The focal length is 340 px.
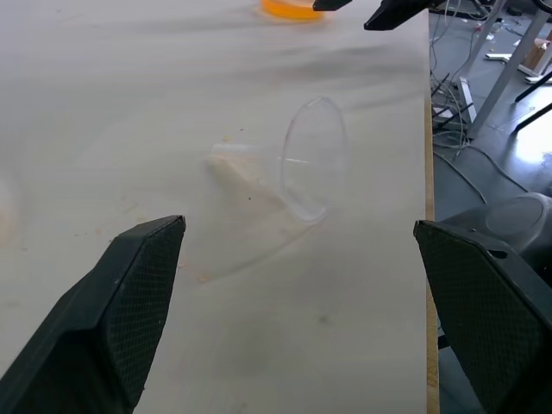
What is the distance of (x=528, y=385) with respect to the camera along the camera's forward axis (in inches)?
2.38

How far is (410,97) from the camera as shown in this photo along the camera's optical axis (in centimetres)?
31.8

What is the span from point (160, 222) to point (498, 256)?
8.3 centimetres

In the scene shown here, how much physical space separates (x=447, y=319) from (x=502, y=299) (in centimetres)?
2.2

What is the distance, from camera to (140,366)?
0.070m

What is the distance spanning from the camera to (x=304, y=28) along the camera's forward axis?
0.422m

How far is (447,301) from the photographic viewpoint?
0.086 m

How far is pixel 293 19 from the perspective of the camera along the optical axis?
1.423 ft

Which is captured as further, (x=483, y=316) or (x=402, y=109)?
(x=402, y=109)

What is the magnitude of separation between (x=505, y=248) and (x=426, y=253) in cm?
2.6

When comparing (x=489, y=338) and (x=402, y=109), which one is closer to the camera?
(x=489, y=338)

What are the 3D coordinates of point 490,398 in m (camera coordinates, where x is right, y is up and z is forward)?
(0.044, -0.039, 0.068)

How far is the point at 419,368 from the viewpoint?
0.475 feet

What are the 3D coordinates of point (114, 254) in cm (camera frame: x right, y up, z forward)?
(-3.4, -1.0, 7.1)

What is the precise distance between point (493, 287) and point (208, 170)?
0.611ft

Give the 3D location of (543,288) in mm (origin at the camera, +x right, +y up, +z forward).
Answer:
(51, -15, 64)

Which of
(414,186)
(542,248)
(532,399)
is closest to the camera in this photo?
(532,399)

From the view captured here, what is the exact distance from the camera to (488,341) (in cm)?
6.9

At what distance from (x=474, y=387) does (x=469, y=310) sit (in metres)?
0.016

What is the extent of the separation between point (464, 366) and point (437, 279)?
23 millimetres

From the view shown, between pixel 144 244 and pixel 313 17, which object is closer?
pixel 144 244

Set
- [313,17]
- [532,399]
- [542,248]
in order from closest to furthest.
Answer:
[532,399], [542,248], [313,17]

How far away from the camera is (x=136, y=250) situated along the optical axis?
7.2 centimetres
